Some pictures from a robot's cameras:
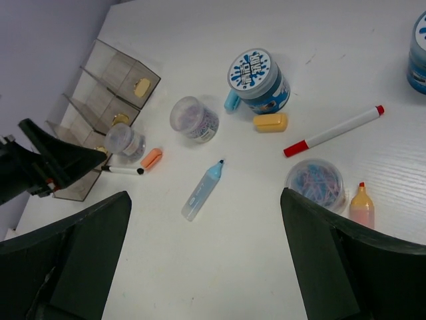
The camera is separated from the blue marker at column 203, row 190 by 393 millimeters.
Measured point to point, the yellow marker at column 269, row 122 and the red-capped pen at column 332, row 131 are 80 millimeters apart.
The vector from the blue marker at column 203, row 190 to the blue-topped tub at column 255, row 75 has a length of 179 millimeters.
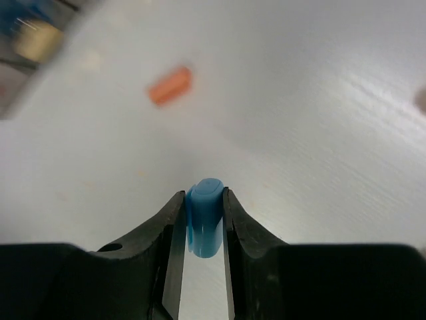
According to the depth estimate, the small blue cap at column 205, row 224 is 136 millimeters from the camera.
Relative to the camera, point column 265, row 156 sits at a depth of 230 millimeters.
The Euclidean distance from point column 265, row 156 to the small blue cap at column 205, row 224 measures 113 millimeters.
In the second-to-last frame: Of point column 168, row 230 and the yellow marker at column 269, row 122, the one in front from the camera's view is the yellow marker at column 269, row 122.
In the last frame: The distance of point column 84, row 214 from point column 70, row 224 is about 25 millimeters.
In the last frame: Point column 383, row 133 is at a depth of 203 millimeters.
